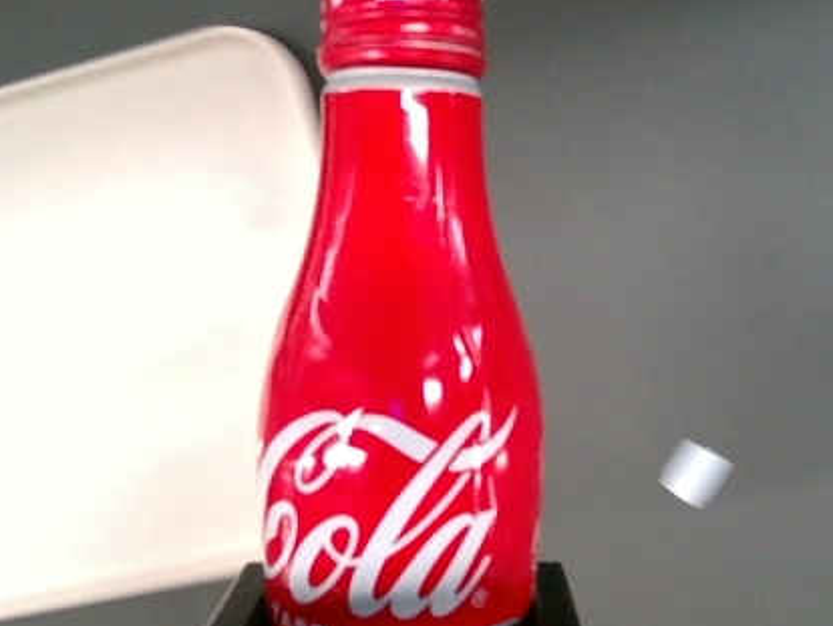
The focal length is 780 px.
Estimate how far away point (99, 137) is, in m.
0.374
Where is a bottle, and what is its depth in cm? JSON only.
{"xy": [399, 463], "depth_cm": 11.3}
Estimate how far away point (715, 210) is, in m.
0.367
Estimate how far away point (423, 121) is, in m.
0.119
